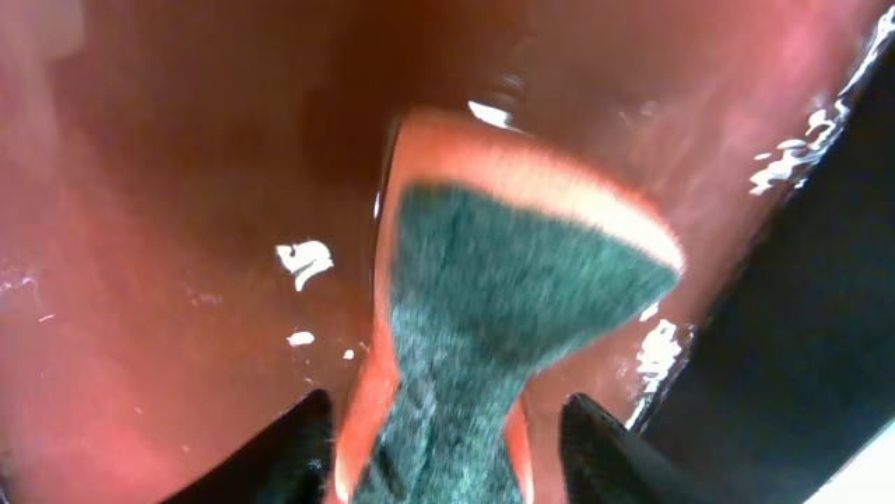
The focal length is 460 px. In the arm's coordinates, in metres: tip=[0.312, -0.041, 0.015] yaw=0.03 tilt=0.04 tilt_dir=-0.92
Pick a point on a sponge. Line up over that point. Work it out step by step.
Sponge: pixel (518, 282)
Spot straight below the gripper: (446, 414)
Error right in the picture ≈ 0.011 m
Error up in the picture ≈ 0.036 m
Picture right, in the arm's axes = (cos(yaw), sin(yaw)) = (cos(0.03), sin(0.03)) = (1.000, 0.030)
Picture up, in the arm's axes = (-sin(yaw), cos(yaw)) = (-0.030, 1.000)
Move = error right × picture right + error up × picture up = 0.011 × (1.000, 0.030) + 0.036 × (-0.030, 1.000) = (0.010, 0.036) m
Target = tip + move = (0.312, -0.041) + (0.010, 0.036) = (0.322, -0.005) m
Length of the move = √(0.010² + 0.036²) = 0.037 m
Lined up before moving (within 0.02 m)? 0.037 ≥ 0.02, so no
